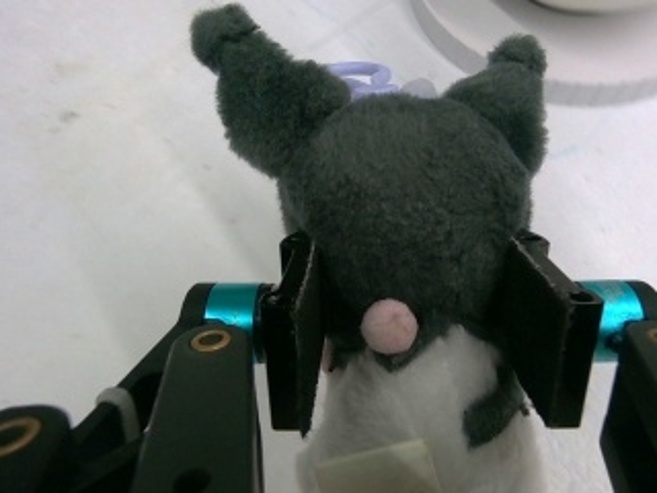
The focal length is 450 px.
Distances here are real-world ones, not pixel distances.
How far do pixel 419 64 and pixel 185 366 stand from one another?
0.205m

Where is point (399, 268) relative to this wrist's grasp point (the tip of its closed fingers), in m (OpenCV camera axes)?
(-0.006, -0.003, -0.039)

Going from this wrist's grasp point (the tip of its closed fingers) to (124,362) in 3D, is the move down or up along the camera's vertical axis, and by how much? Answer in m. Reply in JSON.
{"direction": "down", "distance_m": 0.041}

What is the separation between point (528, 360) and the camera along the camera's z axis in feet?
0.245

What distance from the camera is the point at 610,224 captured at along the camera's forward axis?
183mm

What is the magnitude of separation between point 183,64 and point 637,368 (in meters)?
0.243

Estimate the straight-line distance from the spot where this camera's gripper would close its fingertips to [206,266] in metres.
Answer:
0.112

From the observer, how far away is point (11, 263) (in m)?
0.208

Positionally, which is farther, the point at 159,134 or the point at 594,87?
the point at 159,134

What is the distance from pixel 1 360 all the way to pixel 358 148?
0.194m

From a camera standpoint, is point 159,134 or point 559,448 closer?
point 559,448

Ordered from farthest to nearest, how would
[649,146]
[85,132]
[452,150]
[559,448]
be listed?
[85,132]
[649,146]
[559,448]
[452,150]

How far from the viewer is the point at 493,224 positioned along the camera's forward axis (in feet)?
0.247

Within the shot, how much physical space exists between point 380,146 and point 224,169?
5.96 inches

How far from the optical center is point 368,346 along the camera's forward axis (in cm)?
7.4

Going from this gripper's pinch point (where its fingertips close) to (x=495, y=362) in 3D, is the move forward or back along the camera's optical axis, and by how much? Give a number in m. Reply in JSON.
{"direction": "back", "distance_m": 0.036}

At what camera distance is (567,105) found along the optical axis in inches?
8.07

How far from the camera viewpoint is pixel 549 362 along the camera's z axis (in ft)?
0.227

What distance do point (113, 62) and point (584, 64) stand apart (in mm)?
237

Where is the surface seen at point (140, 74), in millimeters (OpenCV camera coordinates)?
(-97, -90, 240)

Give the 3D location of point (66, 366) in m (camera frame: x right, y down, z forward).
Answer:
(-0.107, 0.049, 0.190)

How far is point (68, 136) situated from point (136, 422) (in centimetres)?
20.7

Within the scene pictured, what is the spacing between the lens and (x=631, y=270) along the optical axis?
175 millimetres

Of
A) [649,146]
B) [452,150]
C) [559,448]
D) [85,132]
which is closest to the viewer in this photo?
[452,150]

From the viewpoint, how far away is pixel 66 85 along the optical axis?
0.243 metres

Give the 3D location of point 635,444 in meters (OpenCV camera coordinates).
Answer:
(0.045, 0.029, 0.062)

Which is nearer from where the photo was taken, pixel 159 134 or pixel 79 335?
pixel 79 335
